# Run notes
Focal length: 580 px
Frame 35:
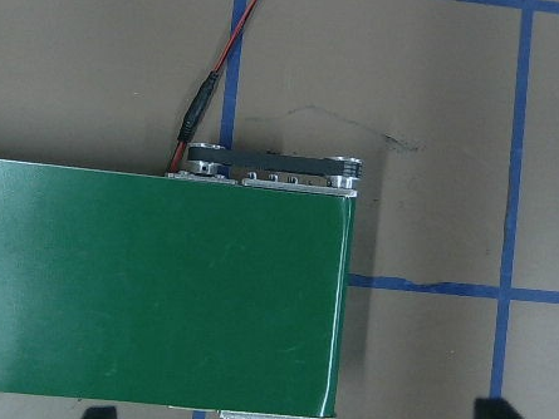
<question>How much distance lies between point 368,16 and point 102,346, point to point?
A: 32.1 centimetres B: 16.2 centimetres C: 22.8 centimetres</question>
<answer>A: 32.1 centimetres</answer>
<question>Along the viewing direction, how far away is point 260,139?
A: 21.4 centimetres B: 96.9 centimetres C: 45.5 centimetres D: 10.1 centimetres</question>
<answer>C: 45.5 centimetres</answer>
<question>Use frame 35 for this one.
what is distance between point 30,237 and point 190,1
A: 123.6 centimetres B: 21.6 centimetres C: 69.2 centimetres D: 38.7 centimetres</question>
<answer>B: 21.6 centimetres</answer>
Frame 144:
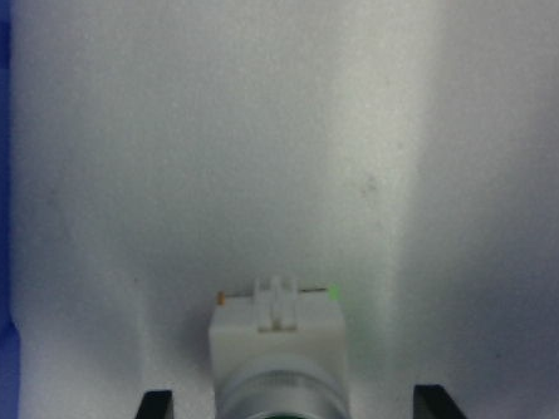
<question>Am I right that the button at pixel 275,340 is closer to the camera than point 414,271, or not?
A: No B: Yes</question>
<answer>B: Yes</answer>
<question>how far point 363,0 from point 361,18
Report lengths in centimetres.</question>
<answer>0.5 centimetres</answer>
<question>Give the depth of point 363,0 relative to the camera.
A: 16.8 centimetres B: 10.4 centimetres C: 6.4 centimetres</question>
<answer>A: 16.8 centimetres</answer>
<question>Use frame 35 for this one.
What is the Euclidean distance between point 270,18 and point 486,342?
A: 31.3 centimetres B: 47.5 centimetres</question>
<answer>A: 31.3 centimetres</answer>
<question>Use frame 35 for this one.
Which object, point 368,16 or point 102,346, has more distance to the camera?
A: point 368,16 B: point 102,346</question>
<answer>A: point 368,16</answer>
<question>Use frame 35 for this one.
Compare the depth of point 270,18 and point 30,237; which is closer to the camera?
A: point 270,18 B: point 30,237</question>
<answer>B: point 30,237</answer>
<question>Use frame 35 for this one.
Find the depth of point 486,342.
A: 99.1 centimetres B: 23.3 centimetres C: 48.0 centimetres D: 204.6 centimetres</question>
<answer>C: 48.0 centimetres</answer>
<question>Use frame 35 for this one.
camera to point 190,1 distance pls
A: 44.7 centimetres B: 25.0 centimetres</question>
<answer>A: 44.7 centimetres</answer>
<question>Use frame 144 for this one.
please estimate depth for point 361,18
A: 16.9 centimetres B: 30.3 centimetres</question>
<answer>A: 16.9 centimetres</answer>
